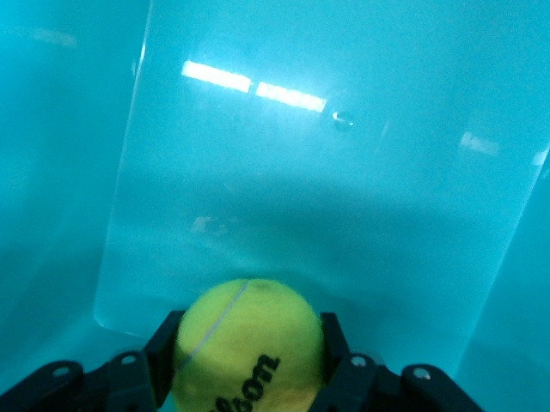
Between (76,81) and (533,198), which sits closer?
(76,81)

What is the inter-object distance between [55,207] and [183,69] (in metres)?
0.087

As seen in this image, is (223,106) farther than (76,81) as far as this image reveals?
Yes

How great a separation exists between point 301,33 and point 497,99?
0.107m

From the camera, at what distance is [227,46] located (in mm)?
165

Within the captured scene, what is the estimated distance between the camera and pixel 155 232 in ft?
0.593

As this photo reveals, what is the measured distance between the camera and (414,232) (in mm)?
183

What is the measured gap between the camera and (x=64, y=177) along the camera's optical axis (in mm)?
140

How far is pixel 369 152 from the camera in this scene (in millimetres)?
176

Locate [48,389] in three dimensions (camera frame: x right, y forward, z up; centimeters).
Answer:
(-6.7, 9.7, -5.4)

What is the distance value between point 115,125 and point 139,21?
0.051 meters

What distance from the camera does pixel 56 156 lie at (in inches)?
5.22

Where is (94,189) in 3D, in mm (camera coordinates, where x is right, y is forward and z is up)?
(-89, 160, 9)

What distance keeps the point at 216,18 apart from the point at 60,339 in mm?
179

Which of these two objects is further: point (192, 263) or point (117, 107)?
point (192, 263)

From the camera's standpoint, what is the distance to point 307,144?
17.5 cm

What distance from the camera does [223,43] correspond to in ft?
0.540
